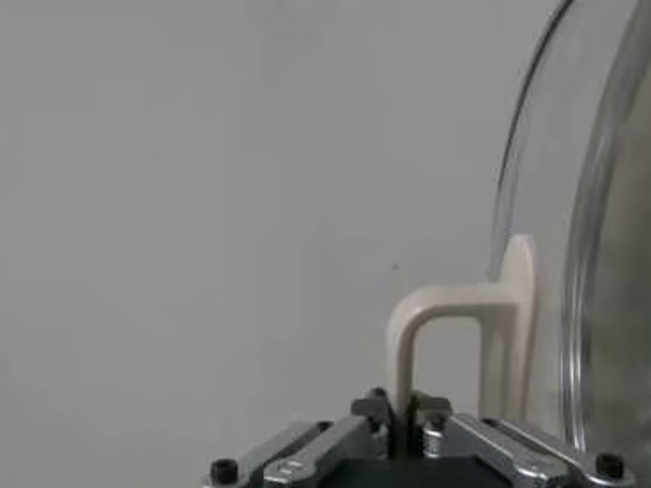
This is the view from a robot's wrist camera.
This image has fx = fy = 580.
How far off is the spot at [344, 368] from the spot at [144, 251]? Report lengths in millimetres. Close to 220 millimetres.
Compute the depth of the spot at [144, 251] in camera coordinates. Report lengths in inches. Around 22.3 inches.
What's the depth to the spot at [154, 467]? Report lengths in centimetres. Looks like 59.2 centimetres.
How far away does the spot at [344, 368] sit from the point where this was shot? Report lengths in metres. Roughly 0.555 metres.
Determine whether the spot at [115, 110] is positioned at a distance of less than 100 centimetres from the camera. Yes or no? Yes.
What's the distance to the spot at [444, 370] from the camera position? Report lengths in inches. Close to 21.4 inches.
